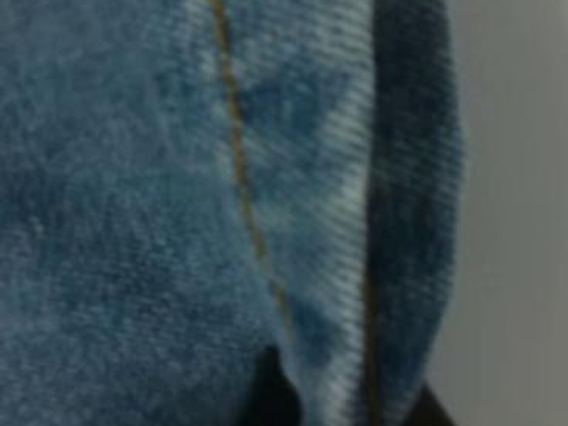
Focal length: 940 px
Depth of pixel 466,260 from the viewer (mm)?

Pixel 466,260 sits about 147 mm away.

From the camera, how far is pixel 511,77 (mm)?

Roughly 136 mm from the viewpoint.

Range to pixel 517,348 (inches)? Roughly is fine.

Roughly 6 in from the viewpoint.

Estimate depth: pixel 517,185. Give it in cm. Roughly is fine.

About 14 cm from the camera.

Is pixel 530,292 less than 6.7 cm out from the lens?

no

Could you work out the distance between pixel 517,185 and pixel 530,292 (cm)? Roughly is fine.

My estimate is 2 cm.

